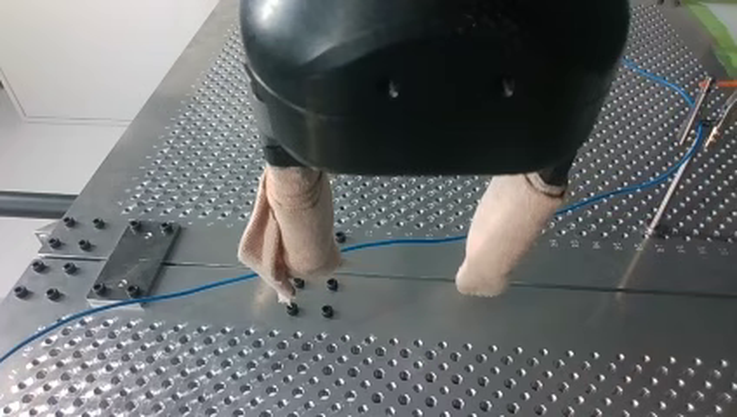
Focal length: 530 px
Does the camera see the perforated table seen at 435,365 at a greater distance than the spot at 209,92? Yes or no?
No.
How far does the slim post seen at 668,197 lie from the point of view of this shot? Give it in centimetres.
49.3 centimetres.
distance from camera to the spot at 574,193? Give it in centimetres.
56.5 centimetres.
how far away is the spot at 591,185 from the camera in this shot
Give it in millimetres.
574 millimetres.
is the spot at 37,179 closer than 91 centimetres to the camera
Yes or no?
No.
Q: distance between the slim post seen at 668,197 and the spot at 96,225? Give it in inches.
21.7 inches.
